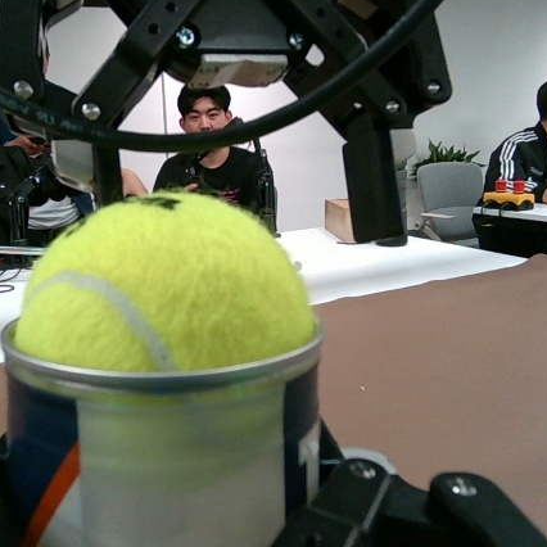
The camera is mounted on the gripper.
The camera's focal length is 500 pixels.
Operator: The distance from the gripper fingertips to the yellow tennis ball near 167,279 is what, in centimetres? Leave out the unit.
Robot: 9.5
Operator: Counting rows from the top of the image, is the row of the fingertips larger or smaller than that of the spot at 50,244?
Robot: larger
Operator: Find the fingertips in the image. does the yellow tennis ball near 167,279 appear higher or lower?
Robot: higher
